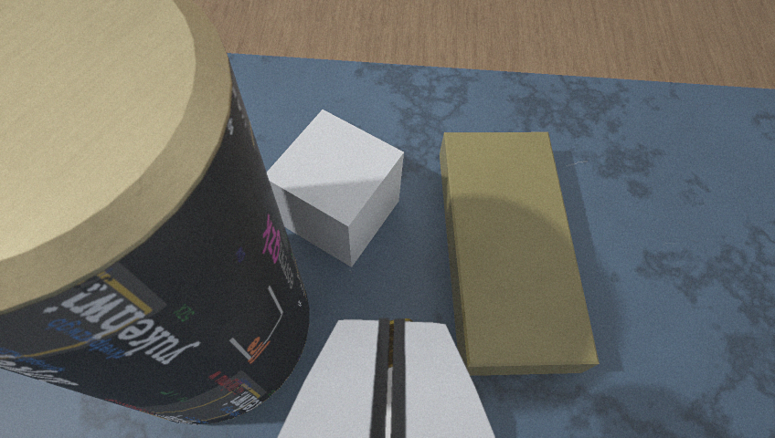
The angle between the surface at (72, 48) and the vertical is 90°.
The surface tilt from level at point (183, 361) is 90°.
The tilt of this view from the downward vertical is 28°.
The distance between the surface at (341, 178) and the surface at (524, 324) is 7.7 centimetres.
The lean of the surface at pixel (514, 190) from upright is 90°.
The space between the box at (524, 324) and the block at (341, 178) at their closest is 1.8 centimetres.
